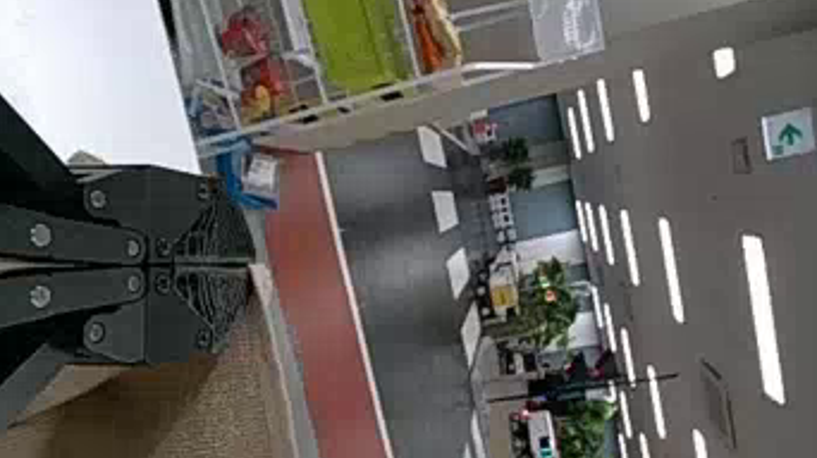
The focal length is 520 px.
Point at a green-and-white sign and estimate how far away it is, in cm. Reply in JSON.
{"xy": [789, 134], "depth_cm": 266.4}
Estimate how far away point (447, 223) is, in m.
7.450
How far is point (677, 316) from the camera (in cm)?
625.4
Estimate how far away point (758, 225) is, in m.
3.678
